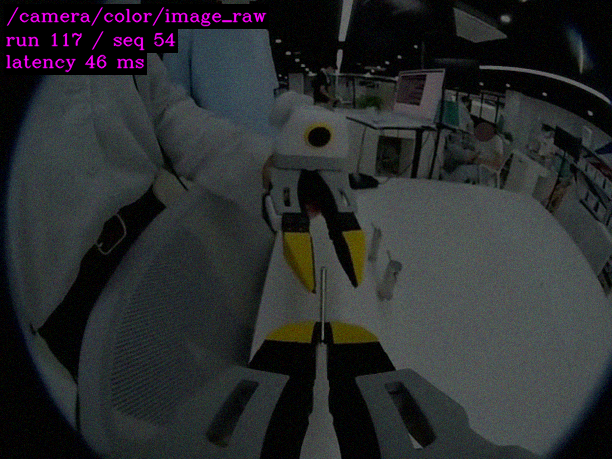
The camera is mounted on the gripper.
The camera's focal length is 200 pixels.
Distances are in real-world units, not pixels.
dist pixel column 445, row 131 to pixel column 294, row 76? about 4.447 m
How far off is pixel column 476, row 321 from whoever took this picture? about 0.214 m
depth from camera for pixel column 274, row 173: about 0.199 m
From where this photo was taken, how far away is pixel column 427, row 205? about 0.473 m
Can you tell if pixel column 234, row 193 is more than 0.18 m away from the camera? yes
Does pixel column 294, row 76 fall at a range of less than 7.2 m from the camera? yes
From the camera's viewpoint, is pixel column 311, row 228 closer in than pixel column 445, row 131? yes
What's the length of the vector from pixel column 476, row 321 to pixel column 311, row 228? about 0.354 m
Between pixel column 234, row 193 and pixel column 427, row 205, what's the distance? about 0.458 m
